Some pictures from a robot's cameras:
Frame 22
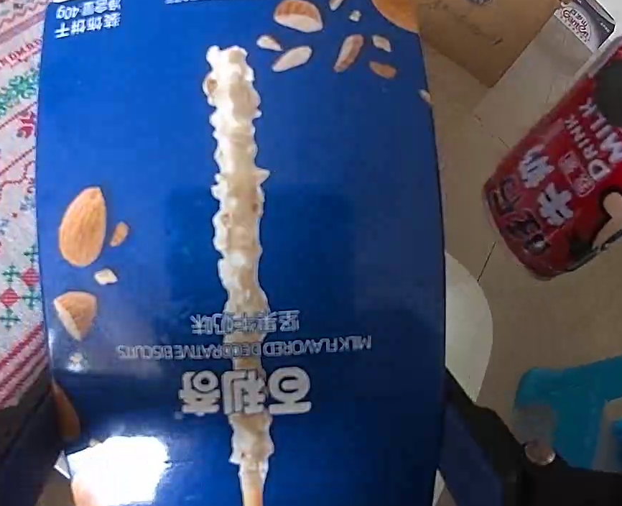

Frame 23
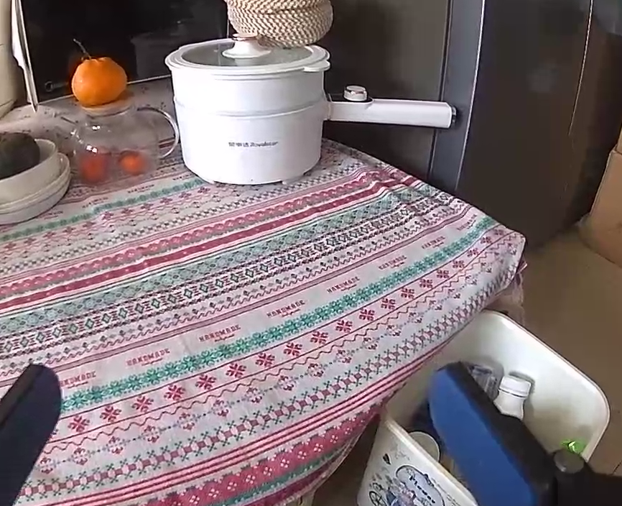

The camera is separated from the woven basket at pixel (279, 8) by 544 mm.
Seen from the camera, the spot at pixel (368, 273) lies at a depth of 486 mm.
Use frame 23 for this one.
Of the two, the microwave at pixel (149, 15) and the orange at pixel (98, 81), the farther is the microwave.
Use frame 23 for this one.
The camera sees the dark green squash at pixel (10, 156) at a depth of 499 mm.
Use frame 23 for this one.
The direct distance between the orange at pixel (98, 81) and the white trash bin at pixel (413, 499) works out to 652 mm.
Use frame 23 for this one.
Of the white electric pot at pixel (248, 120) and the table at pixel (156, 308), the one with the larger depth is the white electric pot.
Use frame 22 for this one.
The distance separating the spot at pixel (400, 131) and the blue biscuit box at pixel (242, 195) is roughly 36 mm.
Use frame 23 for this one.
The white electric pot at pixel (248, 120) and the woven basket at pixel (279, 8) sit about 172 mm from each other.
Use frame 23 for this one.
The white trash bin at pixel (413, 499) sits 413 mm from the camera.
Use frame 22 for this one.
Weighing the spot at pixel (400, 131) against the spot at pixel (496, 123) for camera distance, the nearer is the spot at pixel (400, 131).
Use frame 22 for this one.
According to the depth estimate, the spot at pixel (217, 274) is 85 mm from the camera.
